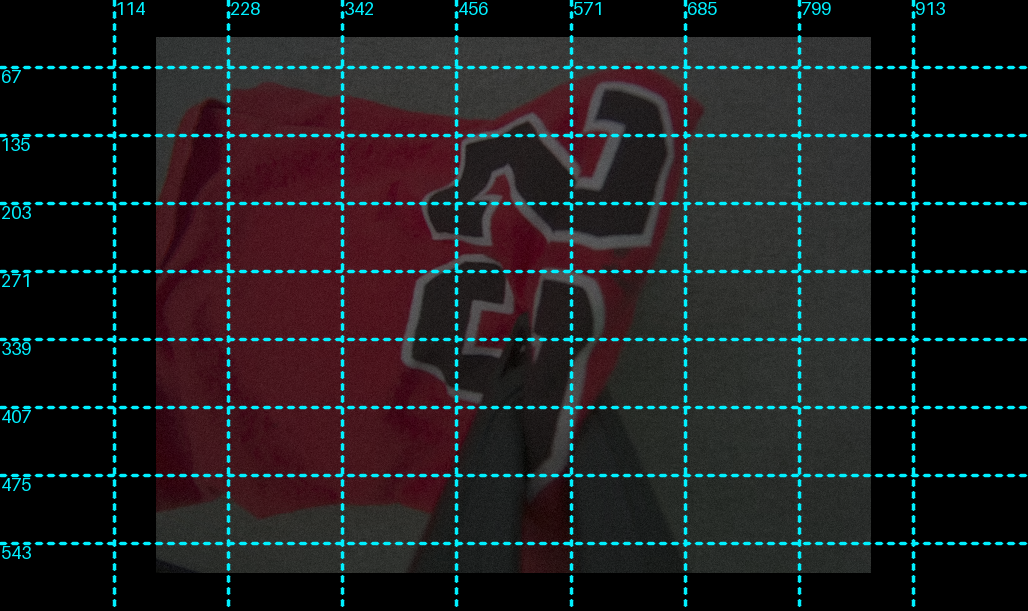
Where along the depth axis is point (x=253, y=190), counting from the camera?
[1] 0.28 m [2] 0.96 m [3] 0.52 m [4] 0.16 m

4

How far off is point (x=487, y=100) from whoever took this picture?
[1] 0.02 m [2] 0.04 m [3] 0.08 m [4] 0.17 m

4

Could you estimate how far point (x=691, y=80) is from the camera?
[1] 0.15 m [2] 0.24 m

1

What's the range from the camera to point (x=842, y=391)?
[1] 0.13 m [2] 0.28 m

1

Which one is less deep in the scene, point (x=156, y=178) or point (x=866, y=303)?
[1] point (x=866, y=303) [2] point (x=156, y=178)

1

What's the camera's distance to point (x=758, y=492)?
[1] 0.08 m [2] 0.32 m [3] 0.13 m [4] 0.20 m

3

